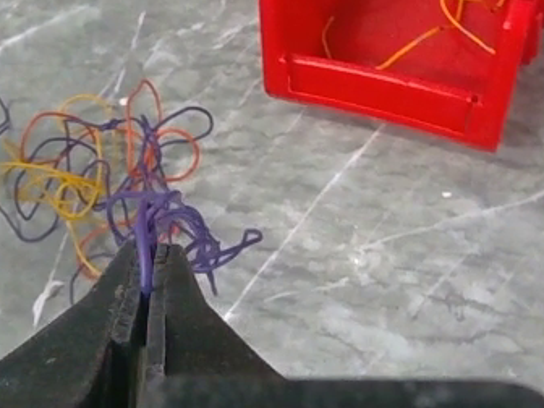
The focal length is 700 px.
> Which is further into the scene, the point at [446, 323] or the point at [232, 94]?
the point at [232, 94]
> Compute the depth of the point at [120, 94] in camera coordinates.
44.0 cm
> Estimate how far from the lens the point at [400, 352] is.
36.4 cm
> How much more remote from the camera is the point at [225, 75] than the point at [433, 361]?
6.0 cm
